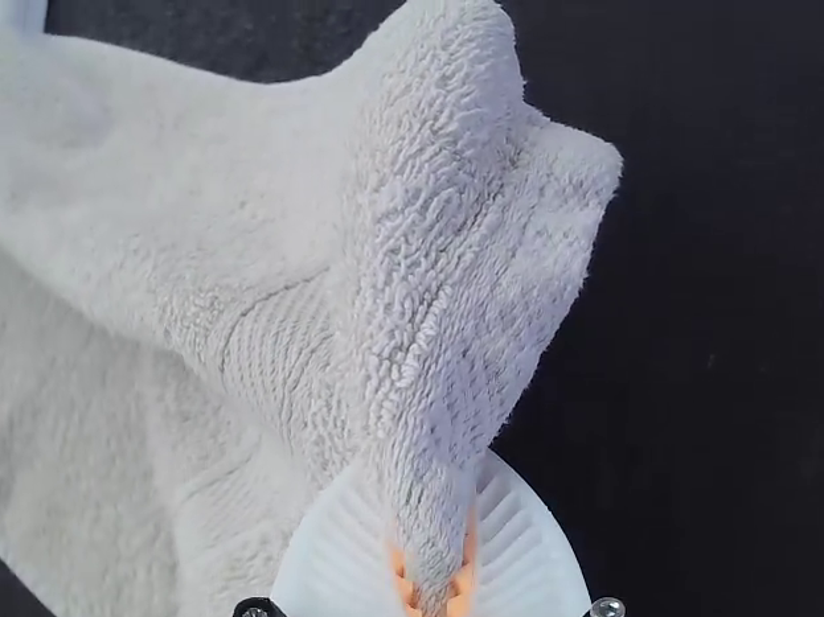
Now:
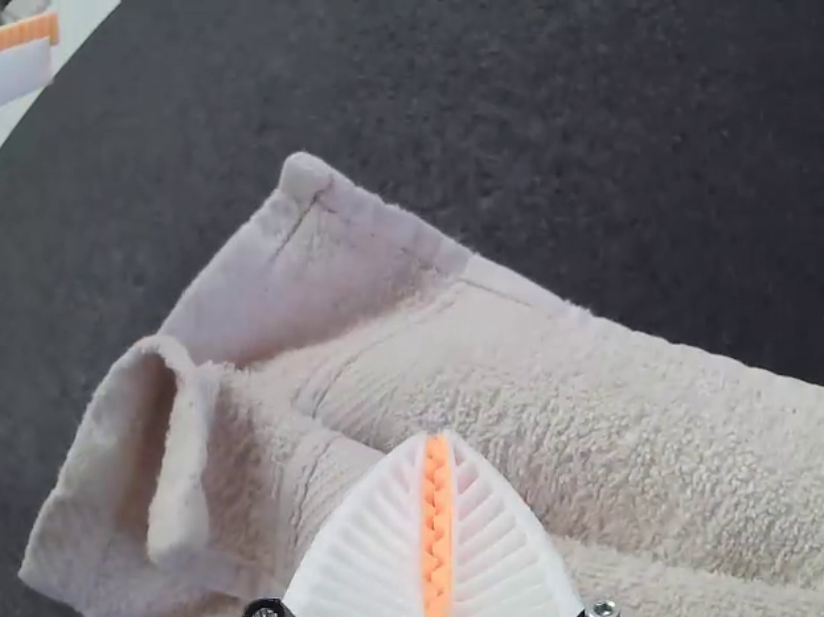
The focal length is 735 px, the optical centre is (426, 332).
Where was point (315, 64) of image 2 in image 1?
out of view
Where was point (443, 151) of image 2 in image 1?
out of view
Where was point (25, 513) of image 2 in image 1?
out of view
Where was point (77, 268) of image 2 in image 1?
out of view
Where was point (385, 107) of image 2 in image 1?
out of view
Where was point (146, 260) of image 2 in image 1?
out of view
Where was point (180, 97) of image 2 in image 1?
out of view
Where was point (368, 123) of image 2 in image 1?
out of view
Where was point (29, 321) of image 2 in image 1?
out of view
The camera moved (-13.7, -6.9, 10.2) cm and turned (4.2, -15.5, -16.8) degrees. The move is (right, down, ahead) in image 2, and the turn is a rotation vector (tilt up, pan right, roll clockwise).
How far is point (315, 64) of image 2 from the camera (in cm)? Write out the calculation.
Same point in image 1: out of view, so can't triangulate
Depth by eye ≈ 32.0 cm
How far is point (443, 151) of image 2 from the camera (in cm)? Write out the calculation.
Same point in image 1: out of view, so can't triangulate
Depth by eye ≈ 26.0 cm
